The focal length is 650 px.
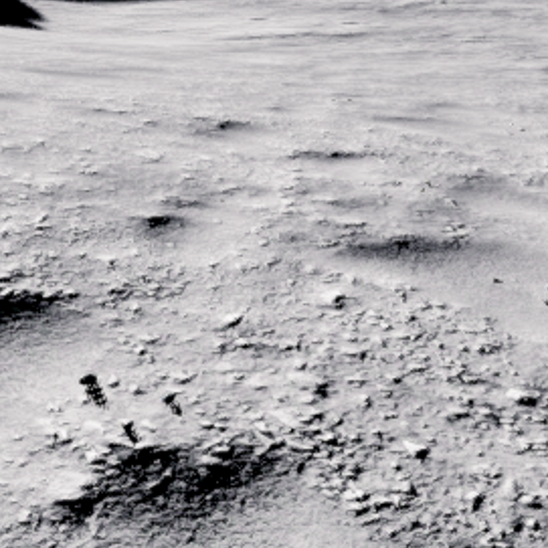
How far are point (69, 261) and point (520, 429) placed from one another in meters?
1.93

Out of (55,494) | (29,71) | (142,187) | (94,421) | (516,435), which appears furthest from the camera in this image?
(29,71)

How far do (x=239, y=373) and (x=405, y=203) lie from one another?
2631mm

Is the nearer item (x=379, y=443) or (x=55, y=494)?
(x=55, y=494)

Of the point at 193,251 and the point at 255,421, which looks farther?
the point at 193,251

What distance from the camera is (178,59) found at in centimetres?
1201

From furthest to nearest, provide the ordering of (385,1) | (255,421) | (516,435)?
(385,1) → (516,435) → (255,421)

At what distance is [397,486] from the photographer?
1944 millimetres

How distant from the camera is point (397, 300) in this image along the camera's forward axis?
3115mm

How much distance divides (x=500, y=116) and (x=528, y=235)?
4753 millimetres

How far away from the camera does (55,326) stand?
2345mm

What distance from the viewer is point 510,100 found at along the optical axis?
10.5m

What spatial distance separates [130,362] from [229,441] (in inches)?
20.0

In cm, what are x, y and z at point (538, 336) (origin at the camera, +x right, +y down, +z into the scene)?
(111, 29, 305)

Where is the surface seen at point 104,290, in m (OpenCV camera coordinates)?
(-0.73, 0.07, 2.69)

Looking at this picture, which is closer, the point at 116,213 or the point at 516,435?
the point at 516,435

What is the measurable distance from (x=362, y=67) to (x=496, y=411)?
12.2 m

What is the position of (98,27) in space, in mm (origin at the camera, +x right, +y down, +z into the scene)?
(-5854, -8028, 21235)

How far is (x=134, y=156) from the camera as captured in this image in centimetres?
460

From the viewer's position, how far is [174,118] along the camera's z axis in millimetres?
5954

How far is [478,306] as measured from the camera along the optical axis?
3.22m

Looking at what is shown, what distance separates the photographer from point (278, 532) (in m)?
1.67

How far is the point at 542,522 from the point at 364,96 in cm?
812
